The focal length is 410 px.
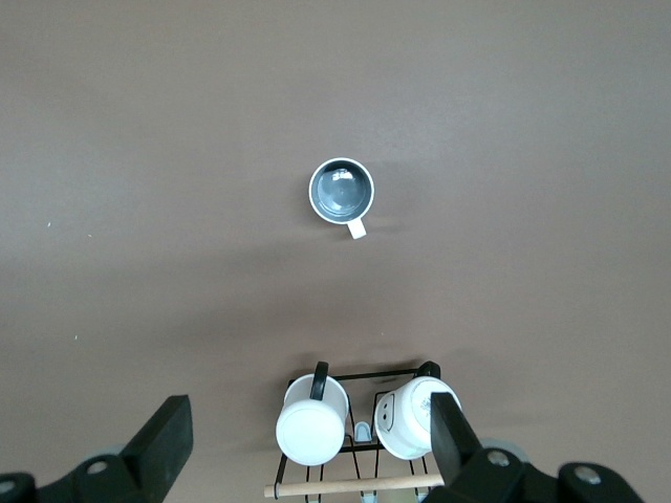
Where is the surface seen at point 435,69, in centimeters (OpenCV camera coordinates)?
(13.7, -25.8, 56.6)

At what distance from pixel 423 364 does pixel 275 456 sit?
297mm

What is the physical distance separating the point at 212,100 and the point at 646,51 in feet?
1.997

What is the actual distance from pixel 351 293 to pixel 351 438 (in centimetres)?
22.5

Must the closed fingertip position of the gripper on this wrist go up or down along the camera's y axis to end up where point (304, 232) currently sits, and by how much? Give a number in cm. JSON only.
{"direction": "up", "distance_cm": 9.1}

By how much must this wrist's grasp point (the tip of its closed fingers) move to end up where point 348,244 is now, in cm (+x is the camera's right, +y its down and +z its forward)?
(2.7, -7.3, 45.1)

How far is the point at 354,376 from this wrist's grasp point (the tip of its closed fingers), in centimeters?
50.8

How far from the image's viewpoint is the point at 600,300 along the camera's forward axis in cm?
61.7

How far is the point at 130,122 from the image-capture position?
0.592 m

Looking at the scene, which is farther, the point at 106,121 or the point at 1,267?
the point at 1,267

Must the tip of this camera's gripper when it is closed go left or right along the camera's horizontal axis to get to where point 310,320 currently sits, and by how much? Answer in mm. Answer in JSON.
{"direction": "left", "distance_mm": 32}

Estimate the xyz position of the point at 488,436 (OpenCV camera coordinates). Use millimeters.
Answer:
(247, 302, 663)

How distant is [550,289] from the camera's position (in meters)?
0.617

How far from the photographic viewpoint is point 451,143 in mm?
584

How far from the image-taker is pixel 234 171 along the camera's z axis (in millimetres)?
601

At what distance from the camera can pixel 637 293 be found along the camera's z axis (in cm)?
61.3

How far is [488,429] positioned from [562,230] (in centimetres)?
34.1

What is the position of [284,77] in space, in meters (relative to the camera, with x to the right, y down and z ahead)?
(-0.076, -0.251, 0.574)

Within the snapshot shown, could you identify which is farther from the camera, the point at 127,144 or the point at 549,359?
the point at 549,359

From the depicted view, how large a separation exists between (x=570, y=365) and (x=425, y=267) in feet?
0.929

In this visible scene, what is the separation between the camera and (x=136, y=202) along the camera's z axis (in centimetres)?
61.3

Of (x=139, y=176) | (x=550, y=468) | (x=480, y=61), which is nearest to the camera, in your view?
(x=480, y=61)

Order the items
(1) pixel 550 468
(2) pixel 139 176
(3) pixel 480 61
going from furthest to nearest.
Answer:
(1) pixel 550 468, (2) pixel 139 176, (3) pixel 480 61

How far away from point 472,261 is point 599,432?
360mm

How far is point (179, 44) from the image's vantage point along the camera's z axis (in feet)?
1.873

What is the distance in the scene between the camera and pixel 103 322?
2.129ft

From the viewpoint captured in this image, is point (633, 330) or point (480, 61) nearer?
point (480, 61)
